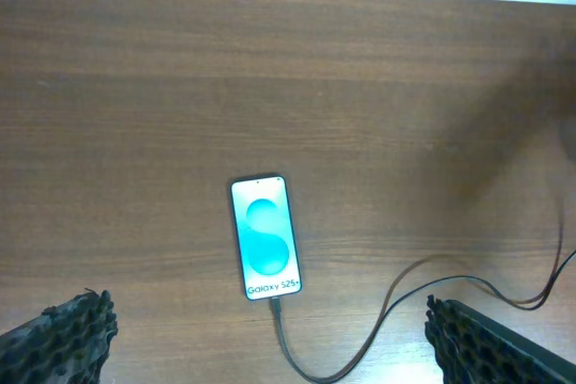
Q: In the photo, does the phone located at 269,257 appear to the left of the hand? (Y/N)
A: Y
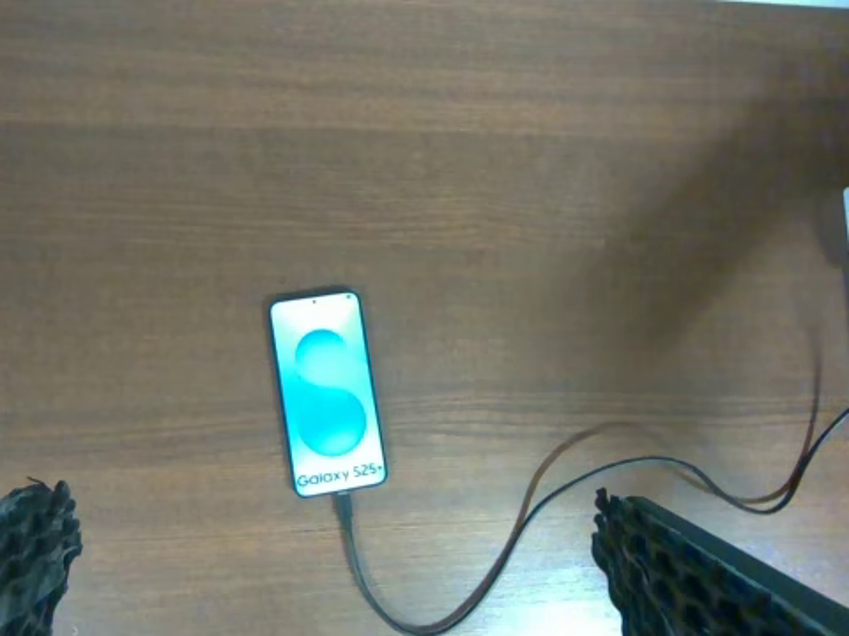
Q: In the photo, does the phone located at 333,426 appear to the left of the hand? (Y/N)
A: Y
